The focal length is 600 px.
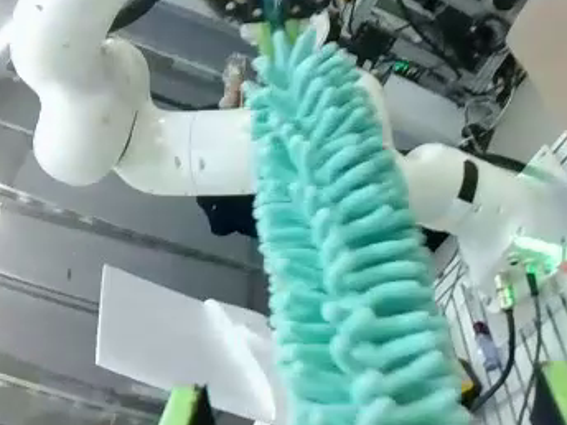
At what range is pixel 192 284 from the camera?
353.4 cm

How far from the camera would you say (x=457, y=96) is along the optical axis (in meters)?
2.137

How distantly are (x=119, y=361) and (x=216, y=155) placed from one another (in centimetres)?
27.5

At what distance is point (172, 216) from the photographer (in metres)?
3.752

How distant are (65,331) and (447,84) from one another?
2178mm

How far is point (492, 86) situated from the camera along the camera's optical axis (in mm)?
2072

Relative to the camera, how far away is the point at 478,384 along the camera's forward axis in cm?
78.9

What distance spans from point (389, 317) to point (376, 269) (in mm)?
18

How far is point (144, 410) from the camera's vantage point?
2874mm

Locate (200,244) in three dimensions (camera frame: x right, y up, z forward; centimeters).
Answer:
(-52.3, -20.1, 374.3)

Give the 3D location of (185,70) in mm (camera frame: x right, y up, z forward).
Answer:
(-702, 1019, 4179)

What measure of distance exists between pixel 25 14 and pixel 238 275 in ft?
10.775

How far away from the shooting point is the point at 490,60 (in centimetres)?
204.6

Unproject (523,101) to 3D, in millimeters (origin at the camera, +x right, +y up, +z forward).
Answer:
(826, 386, 1943)

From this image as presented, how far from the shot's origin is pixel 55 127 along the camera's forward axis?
61.3 centimetres

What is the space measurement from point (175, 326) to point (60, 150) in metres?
0.412

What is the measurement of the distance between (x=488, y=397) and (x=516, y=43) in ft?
1.607

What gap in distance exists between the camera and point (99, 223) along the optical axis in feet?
11.274
